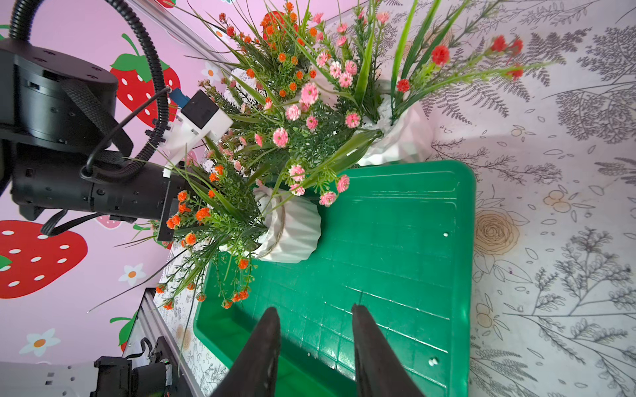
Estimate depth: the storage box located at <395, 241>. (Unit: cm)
25.8 cm
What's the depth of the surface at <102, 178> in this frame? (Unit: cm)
18.8 cm
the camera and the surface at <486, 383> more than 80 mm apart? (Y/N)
Y
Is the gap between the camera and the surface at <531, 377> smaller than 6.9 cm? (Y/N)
N
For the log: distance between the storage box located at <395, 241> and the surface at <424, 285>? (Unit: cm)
5.1 cm
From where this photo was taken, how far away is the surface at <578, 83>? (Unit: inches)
7.7 in
